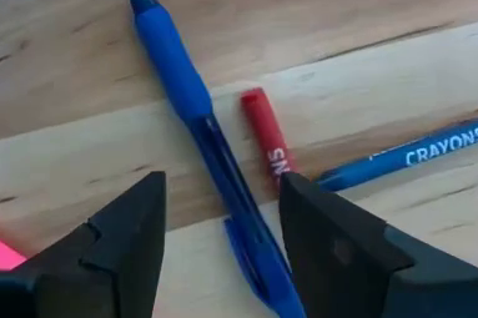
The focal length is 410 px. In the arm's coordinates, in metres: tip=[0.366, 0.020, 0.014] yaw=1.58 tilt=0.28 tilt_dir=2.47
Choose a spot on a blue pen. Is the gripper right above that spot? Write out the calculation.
Blue pen: pixel (202, 131)
Where the gripper would land: (211, 171)
Offset right in the image ~ -0.004 m
Offset up in the image ~ 0.014 m
Image right, in the arm's axes = (cos(yaw), sin(yaw)) = (cos(1.58), sin(1.58)) = (-0.009, 1.000)
Image up, in the arm's axes = (-sin(yaw), cos(yaw)) = (-1.000, -0.009)
Move = offset right * image right + offset up * image up = -0.004 * (-0.009, 1.000) + 0.014 * (-1.000, -0.009) = (-0.014, -0.004) m
Target = tip + move = (0.366, 0.020) + (-0.014, -0.004) = (0.352, 0.016) m
Length of the move = sqrt((-0.014)**2 + (-0.004)**2) = 0.015 m
Lined up (within 0.02 m)? 0.015 < 0.02, so yes
